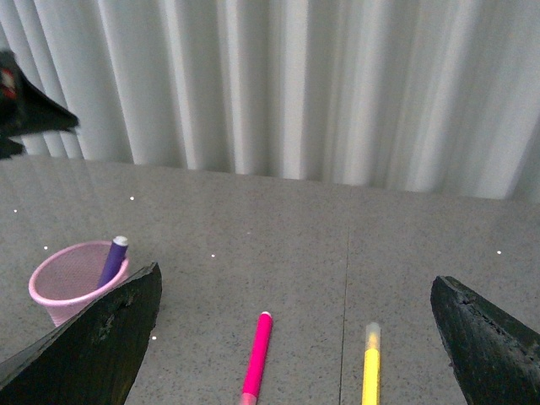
<question>From what the wrist cam shows, up or down to be dead-on the pink pen at (254, 375)?</question>
<answer>down</answer>
<question>From the tips of the fingers, how far is it to the yellow pen at (372, 360)?</question>
<answer>around 276 mm</answer>
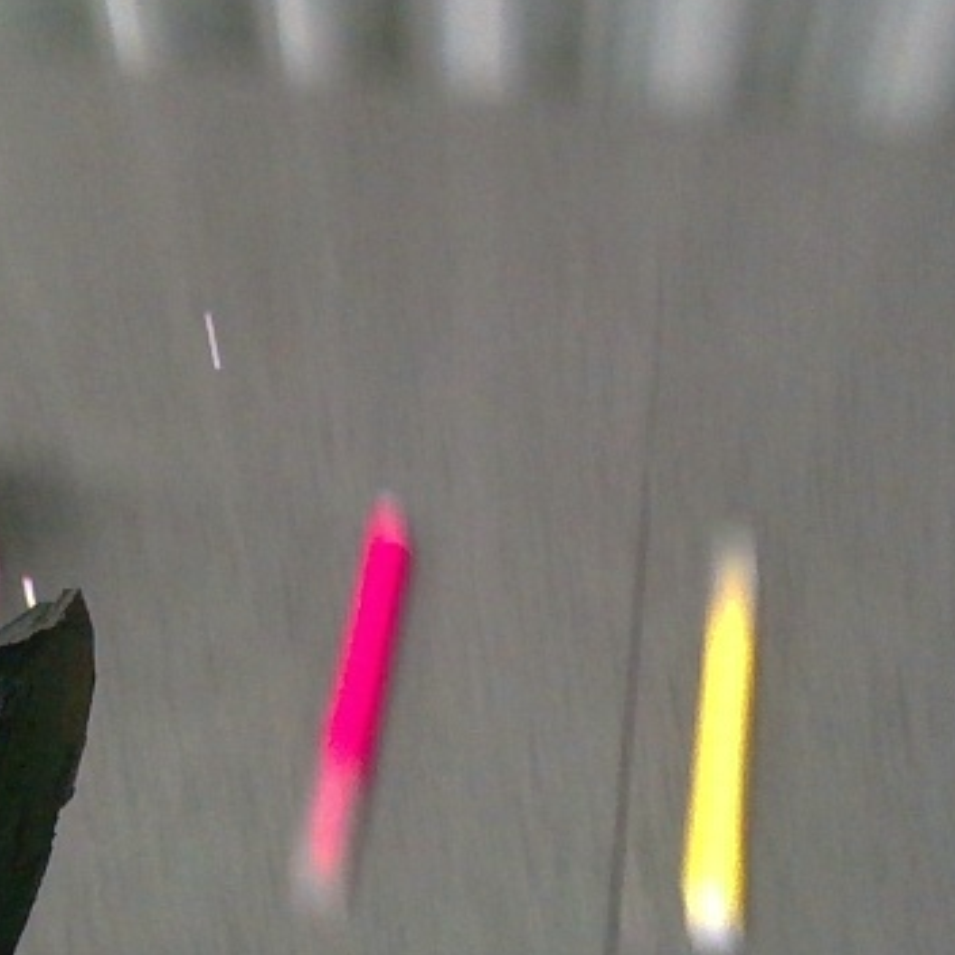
<question>From what the wrist cam shows, up or down to be dead-on the pink pen at (367, 655)?</question>
<answer>down</answer>
<question>From the tips of the fingers, how far is it to the yellow pen at (717, 899)?</question>
<answer>around 217 mm</answer>
